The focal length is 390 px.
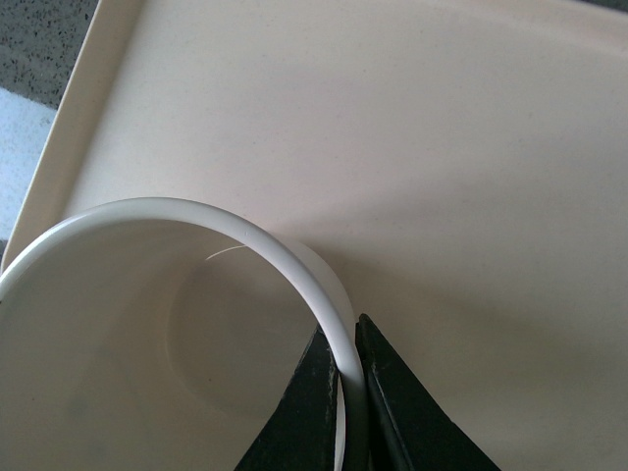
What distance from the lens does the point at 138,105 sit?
0.638 ft

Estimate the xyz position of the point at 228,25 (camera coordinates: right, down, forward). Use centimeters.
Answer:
(-4.2, -10.5, 18.8)

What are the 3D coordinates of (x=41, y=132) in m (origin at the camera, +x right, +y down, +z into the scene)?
(-0.145, -0.057, 0.206)

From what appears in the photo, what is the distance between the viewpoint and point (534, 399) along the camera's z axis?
6.00 inches

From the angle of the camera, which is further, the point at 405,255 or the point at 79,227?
the point at 405,255

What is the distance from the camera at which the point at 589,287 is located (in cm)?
15.2

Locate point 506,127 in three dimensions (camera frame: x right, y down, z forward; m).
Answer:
(0.080, -0.047, 0.161)

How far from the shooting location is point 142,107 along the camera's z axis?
0.636ft

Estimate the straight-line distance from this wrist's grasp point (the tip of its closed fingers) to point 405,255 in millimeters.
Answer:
74

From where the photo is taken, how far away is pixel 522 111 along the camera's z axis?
0.16 metres

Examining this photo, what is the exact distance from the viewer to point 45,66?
0.21 metres

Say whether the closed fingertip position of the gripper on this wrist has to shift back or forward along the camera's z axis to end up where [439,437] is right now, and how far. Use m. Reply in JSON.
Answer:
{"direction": "back", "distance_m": 0.038}

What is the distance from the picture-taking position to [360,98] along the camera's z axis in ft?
0.57

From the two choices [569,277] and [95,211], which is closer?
[95,211]

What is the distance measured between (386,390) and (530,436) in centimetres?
11.8

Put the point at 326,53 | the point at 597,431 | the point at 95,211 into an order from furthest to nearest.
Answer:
1. the point at 326,53
2. the point at 597,431
3. the point at 95,211

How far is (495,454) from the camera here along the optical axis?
15.3 centimetres

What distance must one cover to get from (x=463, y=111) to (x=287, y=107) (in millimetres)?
77

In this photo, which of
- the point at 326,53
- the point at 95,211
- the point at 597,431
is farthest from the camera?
the point at 326,53

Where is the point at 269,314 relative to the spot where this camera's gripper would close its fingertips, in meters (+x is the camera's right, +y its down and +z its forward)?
(-0.027, 0.010, 0.069)

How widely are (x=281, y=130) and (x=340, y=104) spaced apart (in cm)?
2.9

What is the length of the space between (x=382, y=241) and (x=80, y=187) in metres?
0.15

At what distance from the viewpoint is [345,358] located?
7.8 centimetres

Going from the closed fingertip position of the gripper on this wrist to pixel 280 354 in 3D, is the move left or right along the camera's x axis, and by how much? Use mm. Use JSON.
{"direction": "left", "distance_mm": 23}

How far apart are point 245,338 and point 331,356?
9.6 cm

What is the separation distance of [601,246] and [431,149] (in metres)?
0.08

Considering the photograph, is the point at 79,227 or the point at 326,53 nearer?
the point at 79,227
